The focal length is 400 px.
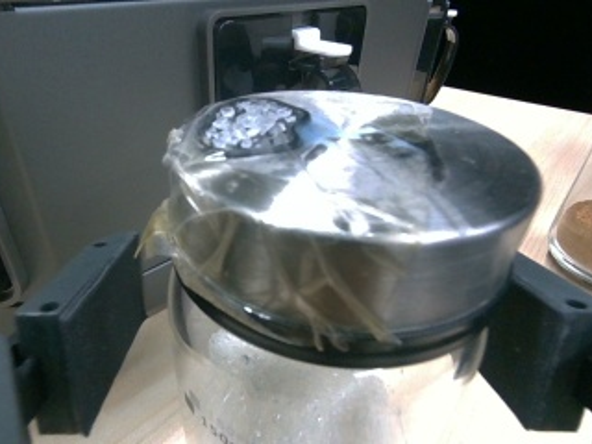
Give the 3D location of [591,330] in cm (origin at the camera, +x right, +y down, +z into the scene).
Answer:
(4.6, 1.7, 6.7)

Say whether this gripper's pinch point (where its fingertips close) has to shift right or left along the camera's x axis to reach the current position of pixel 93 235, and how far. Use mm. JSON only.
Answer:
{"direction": "left", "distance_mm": 59}

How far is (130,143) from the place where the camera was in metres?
0.112

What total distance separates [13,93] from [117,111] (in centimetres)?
2.6

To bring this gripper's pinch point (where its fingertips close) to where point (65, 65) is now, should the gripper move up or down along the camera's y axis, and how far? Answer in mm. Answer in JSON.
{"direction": "up", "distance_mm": 45}

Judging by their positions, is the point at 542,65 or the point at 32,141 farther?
the point at 542,65

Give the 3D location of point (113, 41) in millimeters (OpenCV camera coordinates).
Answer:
(-46, -45, 96)

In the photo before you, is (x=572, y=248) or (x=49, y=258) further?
(x=572, y=248)

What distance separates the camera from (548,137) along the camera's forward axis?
36.4 centimetres

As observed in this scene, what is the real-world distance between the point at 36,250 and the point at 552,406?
0.122 meters

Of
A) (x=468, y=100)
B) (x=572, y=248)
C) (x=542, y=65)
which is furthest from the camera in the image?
(x=542, y=65)

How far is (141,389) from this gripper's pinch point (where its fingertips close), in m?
0.072

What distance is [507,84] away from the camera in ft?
2.269

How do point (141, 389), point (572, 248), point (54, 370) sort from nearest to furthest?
point (54, 370) < point (141, 389) < point (572, 248)

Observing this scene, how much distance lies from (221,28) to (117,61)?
3.2 cm

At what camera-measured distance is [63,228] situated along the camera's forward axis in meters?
0.107

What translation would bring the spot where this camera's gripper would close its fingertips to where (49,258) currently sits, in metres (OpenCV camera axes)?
(-0.069, 0.003, -0.006)

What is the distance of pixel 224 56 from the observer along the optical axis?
0.392ft

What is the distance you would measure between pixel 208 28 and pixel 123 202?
5.7cm

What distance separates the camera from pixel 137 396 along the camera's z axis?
0.127 metres

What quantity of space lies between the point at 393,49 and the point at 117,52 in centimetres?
14.0

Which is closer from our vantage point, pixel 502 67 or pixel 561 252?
pixel 561 252

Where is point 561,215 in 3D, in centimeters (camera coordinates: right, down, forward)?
(12.5, -0.3, 20.2)

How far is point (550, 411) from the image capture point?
7.1 centimetres

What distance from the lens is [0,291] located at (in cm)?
10.8

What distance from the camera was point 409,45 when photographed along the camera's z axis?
8.21 inches

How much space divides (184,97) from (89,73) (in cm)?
3.0
